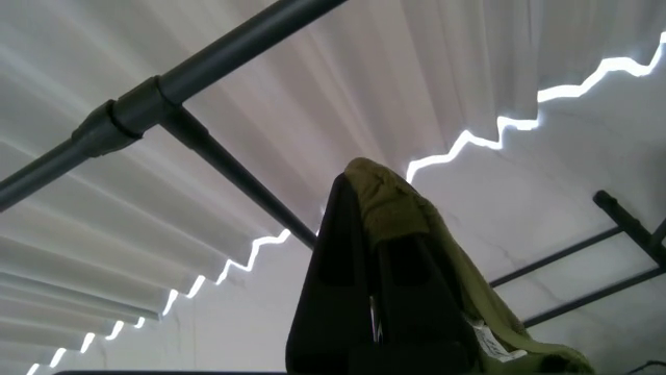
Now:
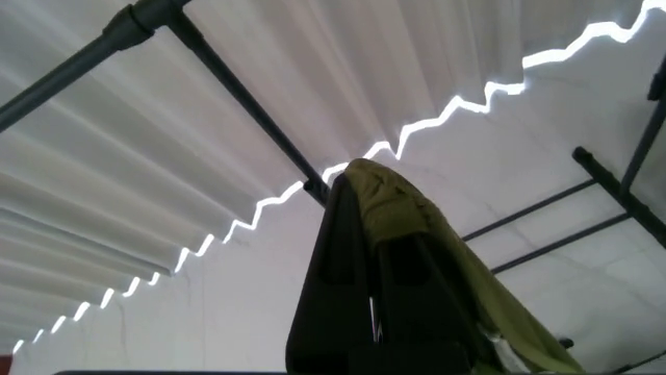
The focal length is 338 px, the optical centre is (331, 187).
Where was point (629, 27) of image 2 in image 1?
[647, 64]
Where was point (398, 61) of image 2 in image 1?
[407, 98]
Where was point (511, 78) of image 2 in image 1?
[524, 113]
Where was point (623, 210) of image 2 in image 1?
[655, 264]
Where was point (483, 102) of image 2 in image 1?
[495, 138]
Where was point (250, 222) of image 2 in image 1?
[245, 263]
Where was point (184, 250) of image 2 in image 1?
[173, 292]
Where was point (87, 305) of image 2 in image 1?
[64, 351]
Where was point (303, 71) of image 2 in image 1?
[307, 109]
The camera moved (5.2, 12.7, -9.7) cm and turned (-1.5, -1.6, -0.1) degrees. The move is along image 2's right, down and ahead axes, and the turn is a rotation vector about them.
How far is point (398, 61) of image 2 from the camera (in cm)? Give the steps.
Match in image 1: (407, 98)
Lens distortion: small
With the camera's turn undone = (407, 98) rotated by (1.5, 1.6, 0.1) degrees = (418, 88)
Disparity in y = 88 − 61 = 27 px
Pixels from centre = 88 − 187 = -99 px
Depth = (focal length × move down − pixels from centre × move ahead) ÷ disparity = (338 × 12.7 − (-99) × (-9.7)) ÷ 27 = (4292.6 − 960.3) ÷ 27 = 3332.3 ÷ 27 = 123.4 cm
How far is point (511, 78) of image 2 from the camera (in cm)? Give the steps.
Match in image 1: (524, 113)
Lens distortion: small
With the camera's turn undone = (524, 113) rotated by (1.5, 1.6, 0.1) degrees = (538, 103)
Disparity in x = 538 − 511 = 27 px
Pixels from centre = 538 − 331 = 207 px
Depth = (focal length × move right − pixels from centre × move ahead) ÷ disparity = (338 × 5.2 − 207 × (-9.7)) ÷ 27 = (1757.6 − (-2007.9)) ÷ 27 = 3765.5 ÷ 27 = 139.5 cm
